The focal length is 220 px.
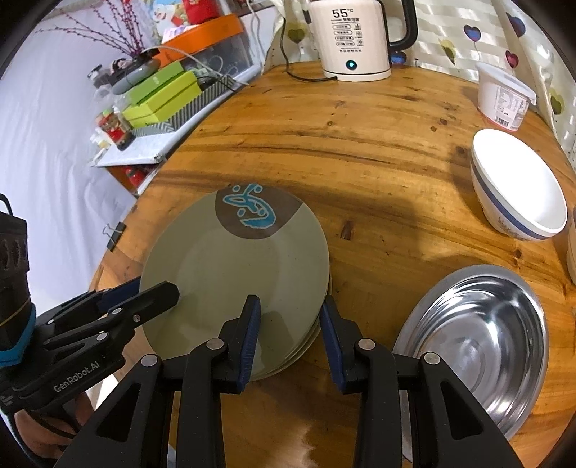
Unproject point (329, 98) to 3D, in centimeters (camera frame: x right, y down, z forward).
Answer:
(6.9, -23.6, 29.8)

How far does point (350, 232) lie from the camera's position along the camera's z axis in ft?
0.583

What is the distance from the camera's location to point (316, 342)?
0.475 ft

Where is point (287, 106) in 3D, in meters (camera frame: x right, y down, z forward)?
(0.000, -0.228, 0.315)

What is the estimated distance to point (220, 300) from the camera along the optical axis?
5.70 inches

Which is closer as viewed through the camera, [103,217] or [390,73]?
[390,73]

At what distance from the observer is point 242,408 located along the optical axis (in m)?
0.131

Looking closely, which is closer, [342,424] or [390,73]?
[342,424]

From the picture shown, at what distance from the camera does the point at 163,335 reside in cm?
13.3

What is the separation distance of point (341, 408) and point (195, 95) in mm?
646

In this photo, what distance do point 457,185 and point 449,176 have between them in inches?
0.52

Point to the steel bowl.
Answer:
[479, 331]

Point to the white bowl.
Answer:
(518, 187)

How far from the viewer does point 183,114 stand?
0.404 metres

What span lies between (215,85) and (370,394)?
620mm

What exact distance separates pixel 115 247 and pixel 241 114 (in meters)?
0.310

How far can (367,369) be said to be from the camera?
0.066 metres

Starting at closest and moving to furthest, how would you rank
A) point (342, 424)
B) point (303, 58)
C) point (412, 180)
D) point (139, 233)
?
point (342, 424) < point (412, 180) < point (139, 233) < point (303, 58)

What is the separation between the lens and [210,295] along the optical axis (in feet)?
0.487
